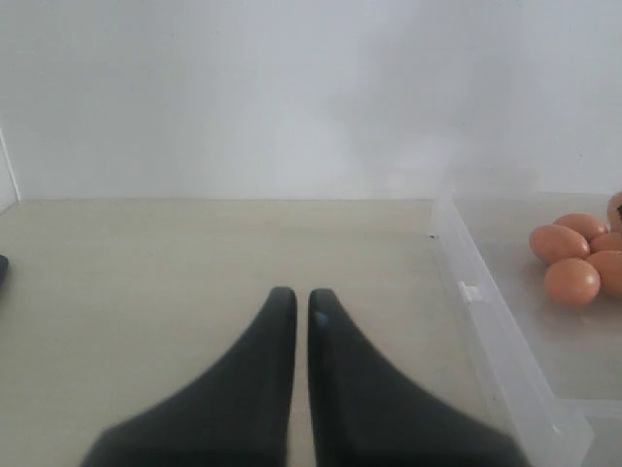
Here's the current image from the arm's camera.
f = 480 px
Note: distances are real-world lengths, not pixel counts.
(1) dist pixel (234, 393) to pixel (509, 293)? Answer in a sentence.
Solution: From pixel (234, 393) to pixel (509, 293) it is 326 mm.
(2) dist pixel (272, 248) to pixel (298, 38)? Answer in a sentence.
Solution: From pixel (272, 248) to pixel (298, 38) it is 189 mm.
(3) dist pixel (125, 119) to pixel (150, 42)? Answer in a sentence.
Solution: From pixel (125, 119) to pixel (150, 42) it is 80 mm.
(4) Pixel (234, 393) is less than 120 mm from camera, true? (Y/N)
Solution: Y.
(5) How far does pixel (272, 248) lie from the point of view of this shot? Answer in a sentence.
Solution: The depth at pixel (272, 248) is 413 mm.
